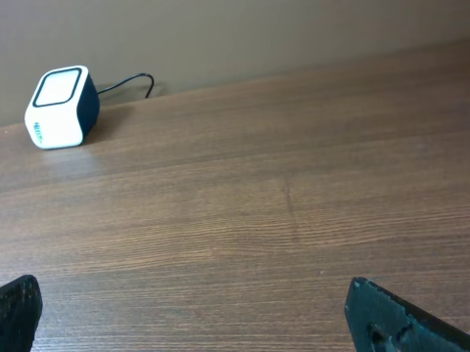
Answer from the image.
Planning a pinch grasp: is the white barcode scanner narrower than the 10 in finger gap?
Yes.
